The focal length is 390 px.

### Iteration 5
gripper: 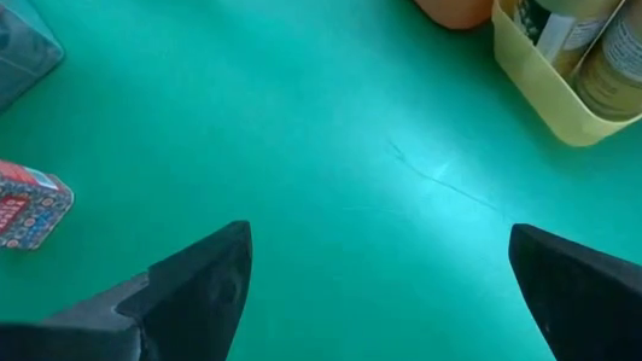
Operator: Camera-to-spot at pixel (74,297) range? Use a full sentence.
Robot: The distance from the camera to the spot at pixel (74,297) is 35.8 centimeters.

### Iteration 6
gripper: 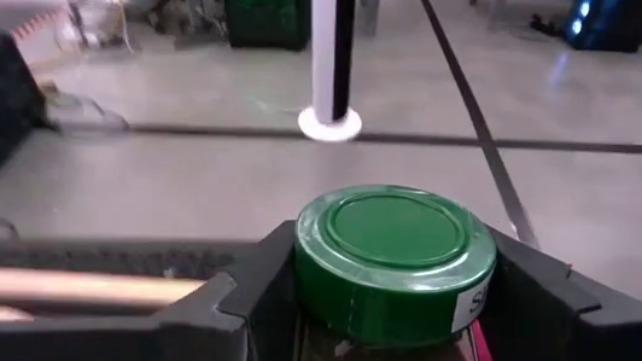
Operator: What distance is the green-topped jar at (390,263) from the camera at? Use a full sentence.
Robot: Relative to the camera, the green-topped jar at (390,263) sits at a depth of 7.9 centimeters.
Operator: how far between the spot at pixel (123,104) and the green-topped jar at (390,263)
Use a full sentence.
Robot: Taking depth into account, the spot at pixel (123,104) and the green-topped jar at (390,263) are 220.1 centimeters apart.
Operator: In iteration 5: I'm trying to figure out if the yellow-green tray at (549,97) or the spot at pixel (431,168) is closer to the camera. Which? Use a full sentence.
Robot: When the yellow-green tray at (549,97) and the spot at pixel (431,168) are compared by distance to the camera, the closer is the yellow-green tray at (549,97).
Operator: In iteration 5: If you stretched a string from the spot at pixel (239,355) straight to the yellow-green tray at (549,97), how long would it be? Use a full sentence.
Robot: The segment joining the spot at pixel (239,355) and the yellow-green tray at (549,97) has a length of 29.6 centimeters.
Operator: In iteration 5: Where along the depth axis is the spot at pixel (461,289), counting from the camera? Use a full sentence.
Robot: Looking through the camera, the spot at pixel (461,289) is about 27.9 centimeters away.
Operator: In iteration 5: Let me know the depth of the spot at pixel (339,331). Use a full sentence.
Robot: The estimated depth of the spot at pixel (339,331) from the camera is 29.3 centimeters.
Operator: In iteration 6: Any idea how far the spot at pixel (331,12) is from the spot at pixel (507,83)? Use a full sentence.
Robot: A straight line from the spot at pixel (331,12) to the spot at pixel (507,83) would be 131.2 centimeters long.
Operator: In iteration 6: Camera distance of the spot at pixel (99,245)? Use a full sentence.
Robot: Looking through the camera, the spot at pixel (99,245) is about 63.0 centimeters away.
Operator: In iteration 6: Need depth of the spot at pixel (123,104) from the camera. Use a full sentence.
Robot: From the lens, the spot at pixel (123,104) is about 200.3 centimeters away.
